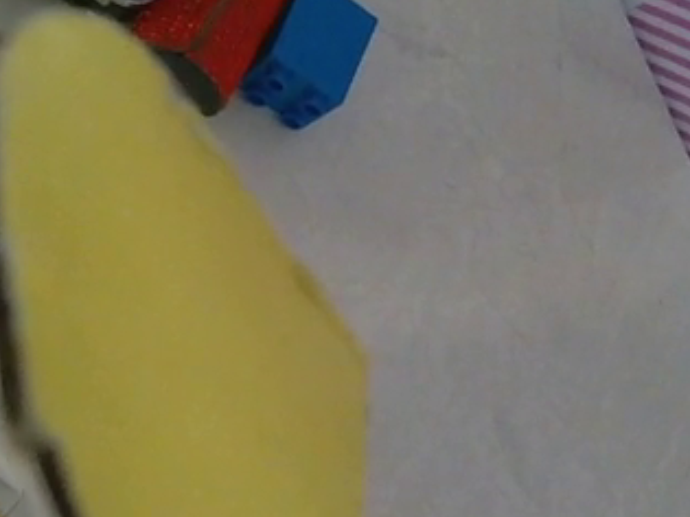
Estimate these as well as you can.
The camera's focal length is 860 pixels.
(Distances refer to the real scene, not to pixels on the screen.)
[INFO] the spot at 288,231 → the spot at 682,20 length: 9.3 in
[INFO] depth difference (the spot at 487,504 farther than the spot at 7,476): 3.8 in
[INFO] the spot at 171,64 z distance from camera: 11.3 in
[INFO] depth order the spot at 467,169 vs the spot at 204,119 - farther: The spot at 467,169
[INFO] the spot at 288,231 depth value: 13.2 in
